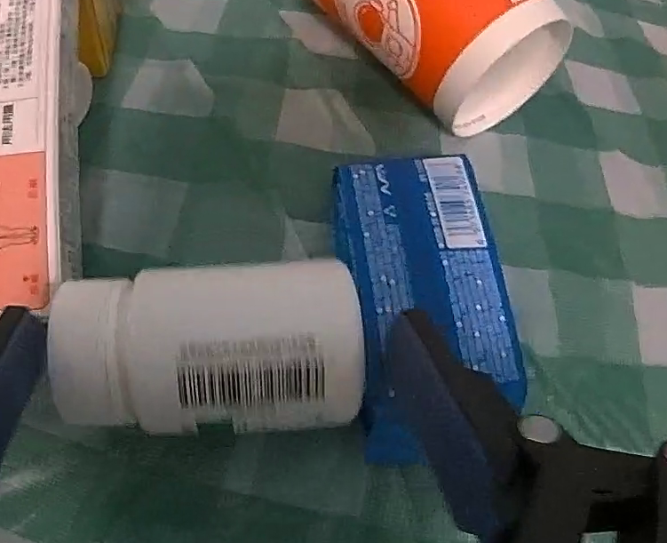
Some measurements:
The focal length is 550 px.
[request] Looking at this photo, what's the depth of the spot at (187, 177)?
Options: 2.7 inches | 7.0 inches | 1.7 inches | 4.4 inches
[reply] 7.0 inches
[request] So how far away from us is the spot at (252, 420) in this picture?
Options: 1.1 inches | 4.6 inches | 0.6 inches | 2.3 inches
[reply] 4.6 inches
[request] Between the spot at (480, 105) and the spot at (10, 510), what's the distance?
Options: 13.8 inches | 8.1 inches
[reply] 8.1 inches
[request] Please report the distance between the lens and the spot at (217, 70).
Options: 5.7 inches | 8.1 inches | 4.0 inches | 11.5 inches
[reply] 8.1 inches
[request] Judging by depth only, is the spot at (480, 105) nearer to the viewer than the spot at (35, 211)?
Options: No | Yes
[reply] No
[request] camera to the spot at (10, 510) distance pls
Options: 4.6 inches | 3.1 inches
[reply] 4.6 inches
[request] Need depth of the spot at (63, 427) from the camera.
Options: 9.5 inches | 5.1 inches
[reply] 5.1 inches
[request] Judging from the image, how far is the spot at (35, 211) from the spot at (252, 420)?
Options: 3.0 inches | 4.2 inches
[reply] 3.0 inches
